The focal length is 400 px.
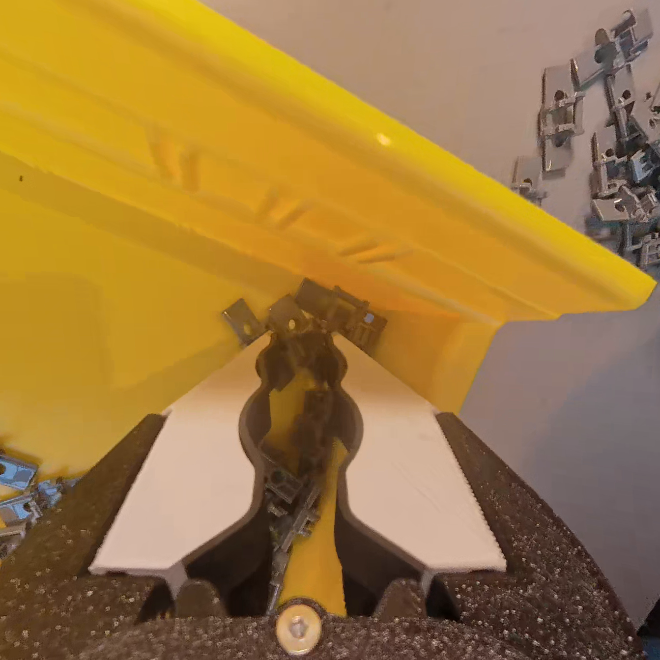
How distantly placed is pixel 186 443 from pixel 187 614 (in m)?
0.037

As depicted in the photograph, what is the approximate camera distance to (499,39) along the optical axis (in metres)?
0.172

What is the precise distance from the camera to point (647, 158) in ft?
0.609

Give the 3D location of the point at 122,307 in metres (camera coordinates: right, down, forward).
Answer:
(-0.076, -0.007, 0.142)

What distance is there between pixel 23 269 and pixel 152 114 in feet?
0.319

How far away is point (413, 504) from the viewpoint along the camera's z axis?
7.1 centimetres

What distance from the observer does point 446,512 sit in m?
0.070

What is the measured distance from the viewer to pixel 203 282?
0.149m

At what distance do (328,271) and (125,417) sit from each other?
95 millimetres

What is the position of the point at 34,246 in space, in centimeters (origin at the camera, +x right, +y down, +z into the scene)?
(-10.0, -2.7, 13.2)

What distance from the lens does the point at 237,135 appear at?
0.224 ft

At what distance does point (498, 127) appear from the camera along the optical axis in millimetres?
177

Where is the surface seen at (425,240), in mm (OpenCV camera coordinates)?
(19, -17, 83)

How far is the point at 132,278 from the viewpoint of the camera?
0.465 ft

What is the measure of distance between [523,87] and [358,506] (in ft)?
0.598

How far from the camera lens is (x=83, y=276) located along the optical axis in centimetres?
13.7
